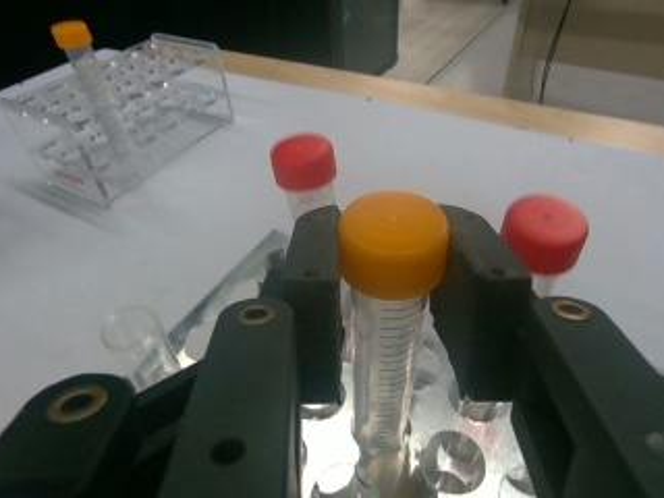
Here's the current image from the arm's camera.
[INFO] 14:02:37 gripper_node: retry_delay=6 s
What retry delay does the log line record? 6 s
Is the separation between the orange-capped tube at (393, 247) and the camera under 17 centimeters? Yes.
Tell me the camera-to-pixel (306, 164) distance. Around 14.3 centimeters.
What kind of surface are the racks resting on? They are on a pale white or light grey tabletop with a wood-coloured edge.
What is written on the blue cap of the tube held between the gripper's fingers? The cap of the tube between the gripper's fingers is orange, not blue, and no writing can be seen on it.
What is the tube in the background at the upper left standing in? A clear plastic rack
